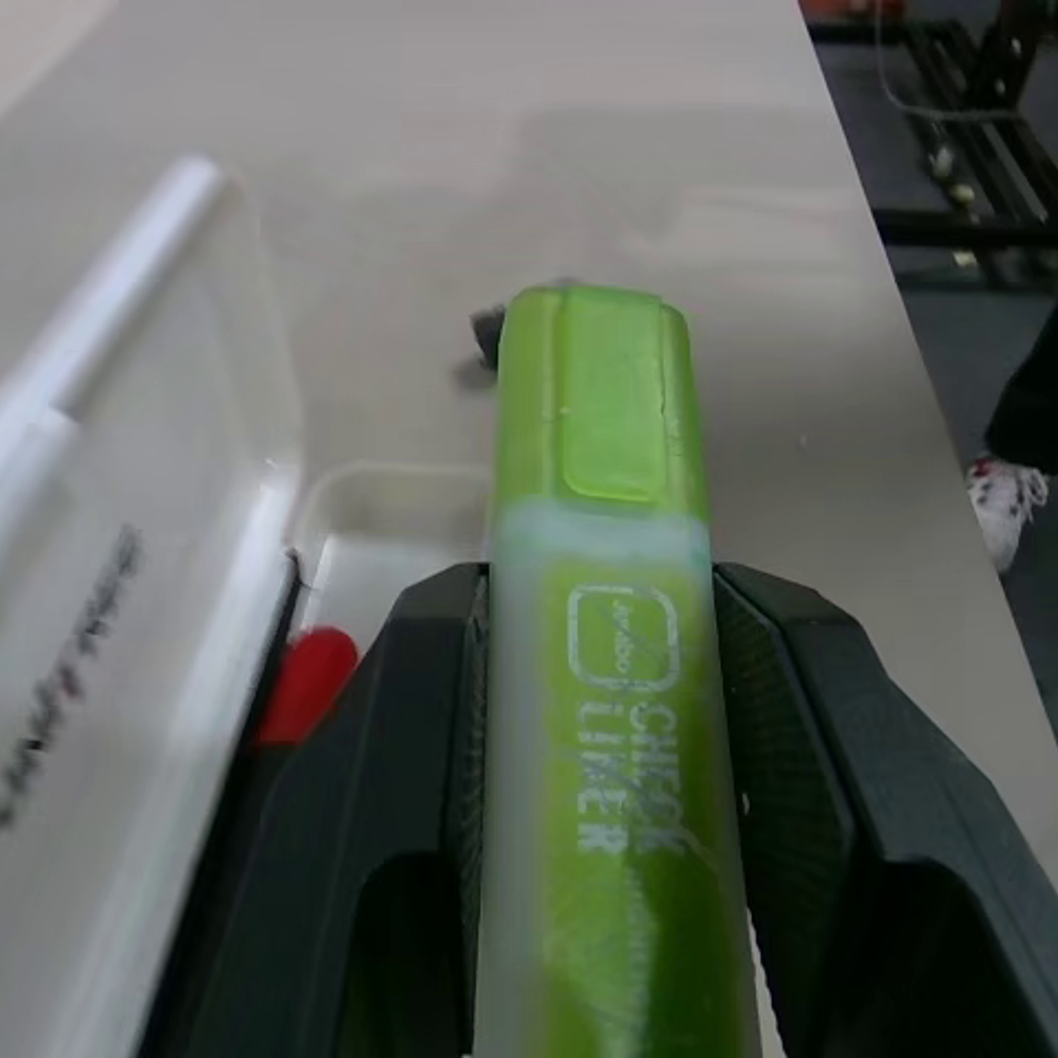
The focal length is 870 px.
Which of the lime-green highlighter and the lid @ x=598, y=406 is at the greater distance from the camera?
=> lid
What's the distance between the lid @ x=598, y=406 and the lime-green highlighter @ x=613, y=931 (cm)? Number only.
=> 5.8
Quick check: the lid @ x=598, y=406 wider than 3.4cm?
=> No.
